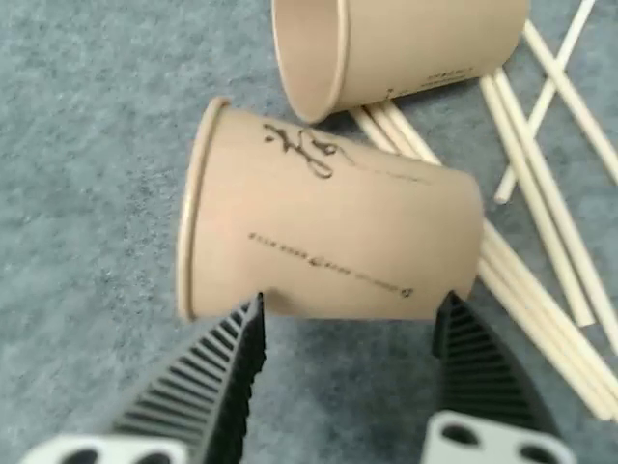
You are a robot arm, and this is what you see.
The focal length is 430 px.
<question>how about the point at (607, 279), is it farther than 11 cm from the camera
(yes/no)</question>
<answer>Yes</answer>
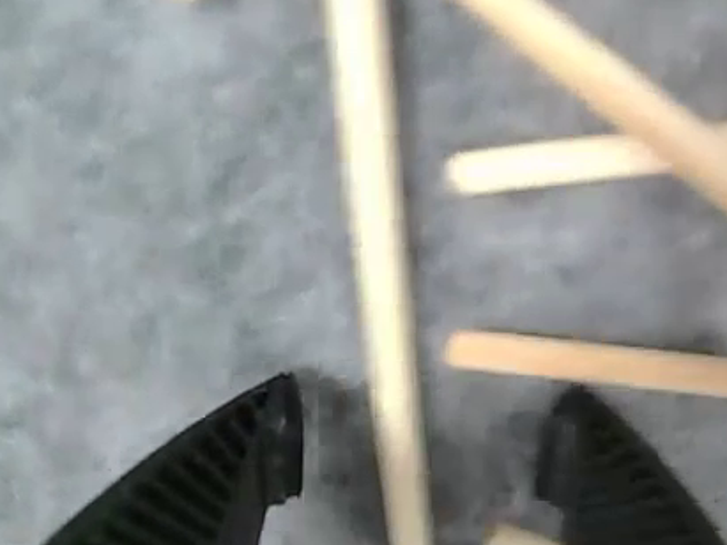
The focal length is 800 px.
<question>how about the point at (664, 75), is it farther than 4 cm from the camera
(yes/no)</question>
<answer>Yes</answer>
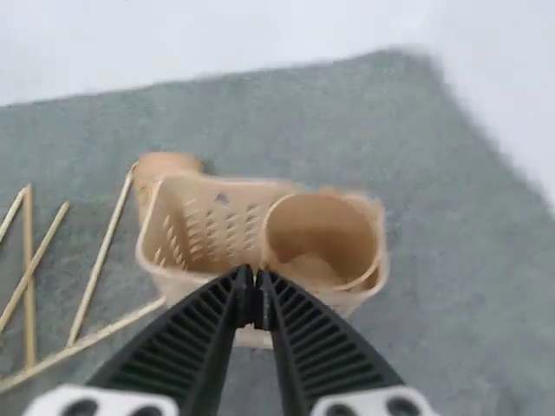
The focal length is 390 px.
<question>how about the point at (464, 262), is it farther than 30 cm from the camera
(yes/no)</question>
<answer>Yes</answer>
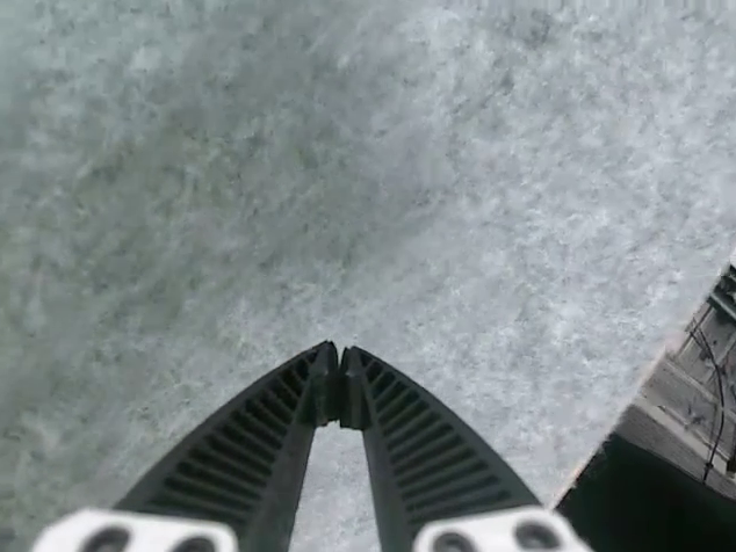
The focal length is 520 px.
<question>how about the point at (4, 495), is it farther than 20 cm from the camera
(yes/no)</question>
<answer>No</answer>
